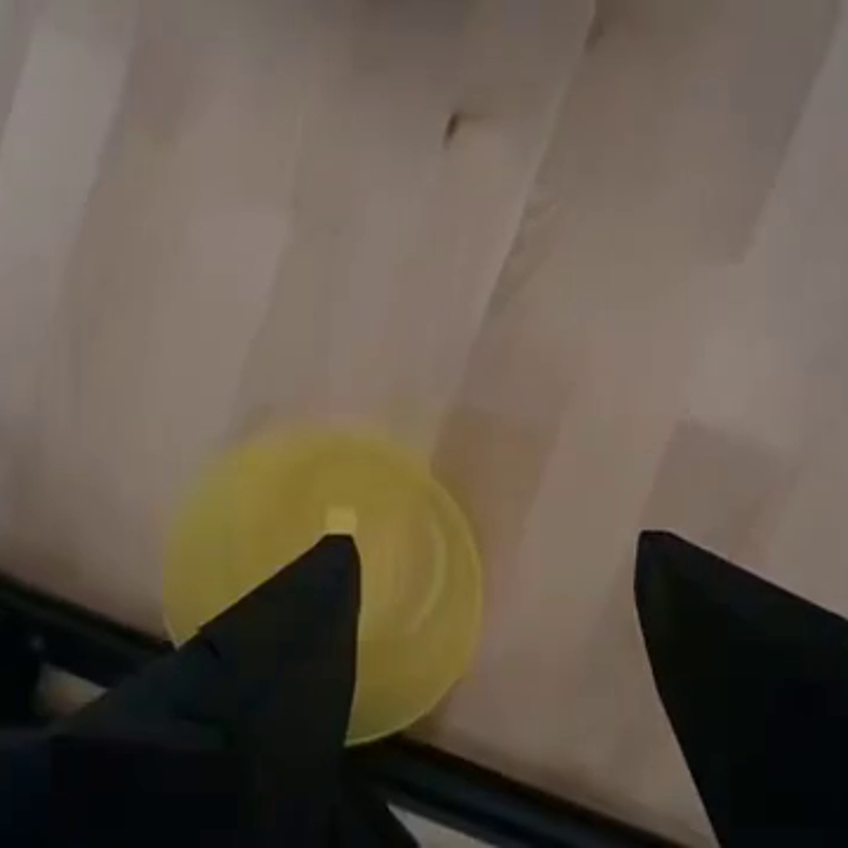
1. so is the small round yellow plastic bowl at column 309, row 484 left of the tool tip or what
Yes or no?
yes
2. What's the z-distance of the small round yellow plastic bowl from the camera? Tell me briefly.
I'd estimate 314 mm.
